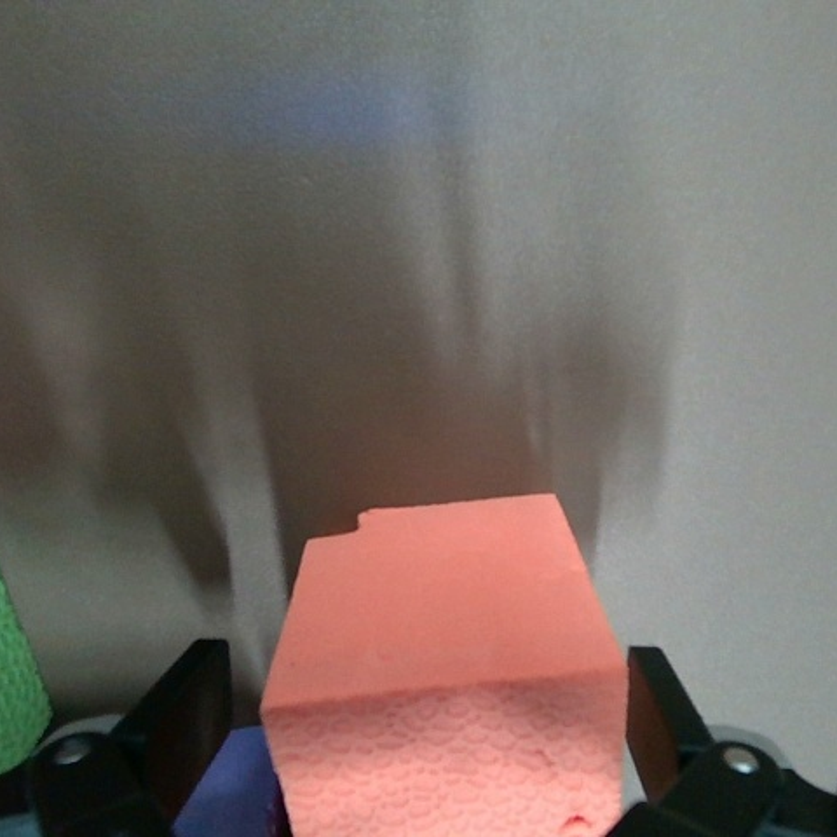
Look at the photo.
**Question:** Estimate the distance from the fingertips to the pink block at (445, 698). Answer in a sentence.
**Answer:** The gap is 0.059 m.

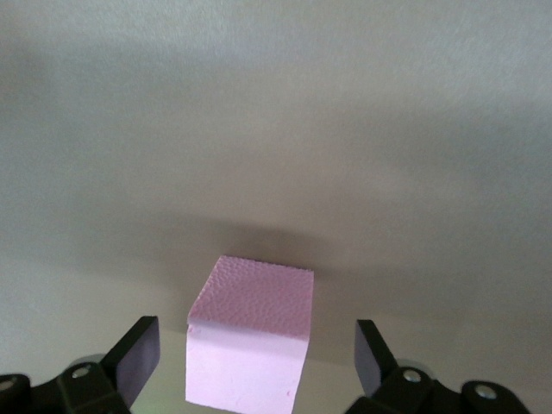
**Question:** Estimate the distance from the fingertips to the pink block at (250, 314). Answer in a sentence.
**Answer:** The gap is 0.011 m.

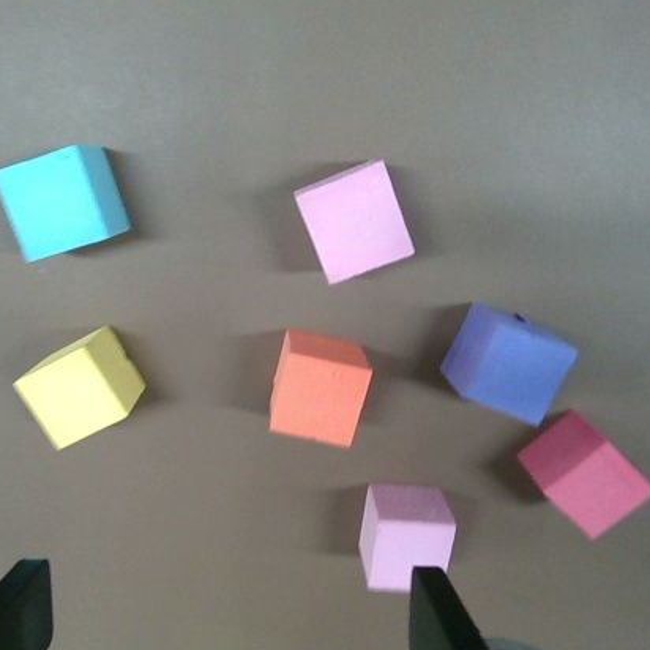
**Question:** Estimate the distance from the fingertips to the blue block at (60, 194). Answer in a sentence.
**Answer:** The gap is 0.311 m.

